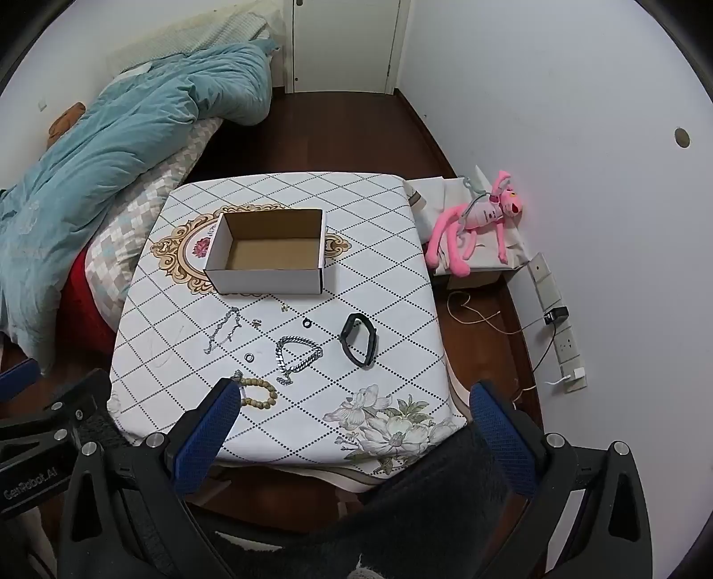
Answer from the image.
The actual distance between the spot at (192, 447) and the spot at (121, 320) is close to 0.492 m.
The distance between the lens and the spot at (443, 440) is 0.349 m.
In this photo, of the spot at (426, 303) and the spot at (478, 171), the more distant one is the spot at (478, 171).
